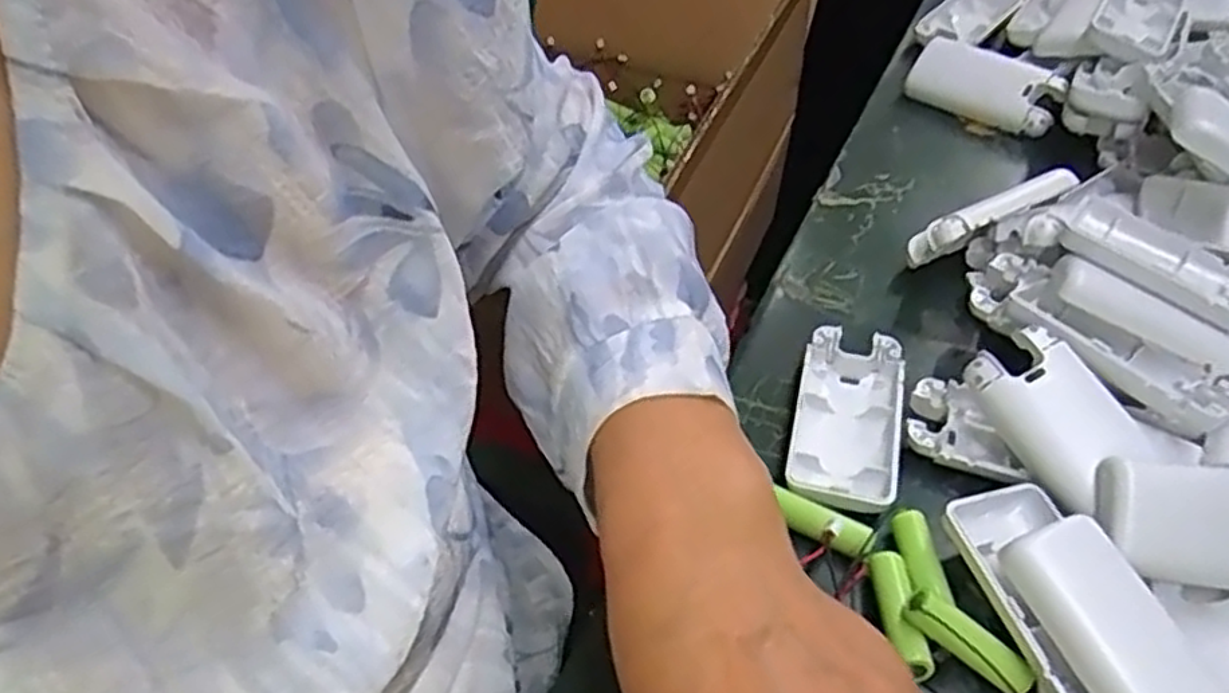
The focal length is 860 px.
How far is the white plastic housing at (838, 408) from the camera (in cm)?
39.1
